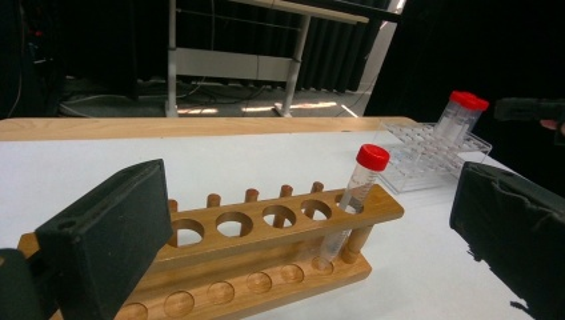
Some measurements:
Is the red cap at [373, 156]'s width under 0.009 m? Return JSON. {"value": false}
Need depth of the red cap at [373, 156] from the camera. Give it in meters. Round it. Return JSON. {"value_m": 0.19}
